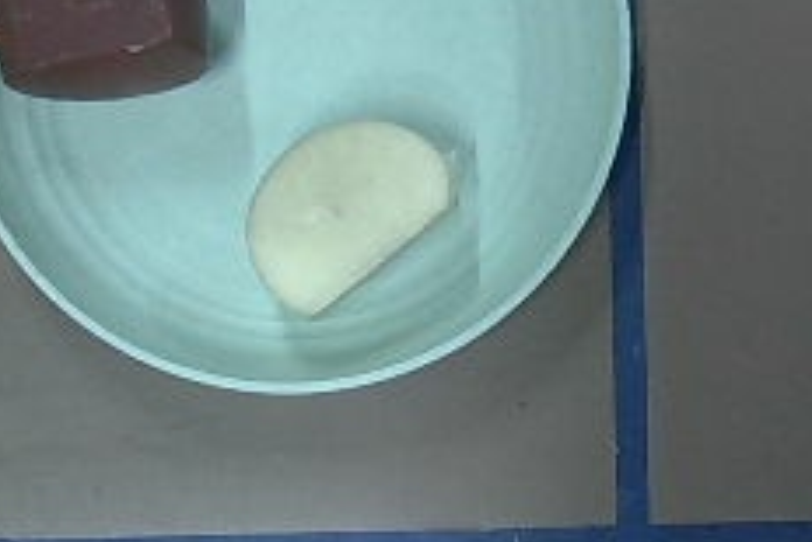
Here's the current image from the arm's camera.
Q: Which of the cream-white bun at x=351, y=218 or the reddish-brown bun at x=99, y=19 sits with a smaller gap to the image's lower border? Return JSON.
A: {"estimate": "the cream-white bun"}
Q: If this image were shown on a transparent display and viewed from its back, is the reddish-brown bun at x=99, y=19 to the left or right of the cream-white bun at x=351, y=218? Return JSON.
A: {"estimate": "right"}
Q: Of the right or left border of the picture, which does the reddish-brown bun at x=99, y=19 sit nearer to? Return JSON.
A: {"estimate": "left"}
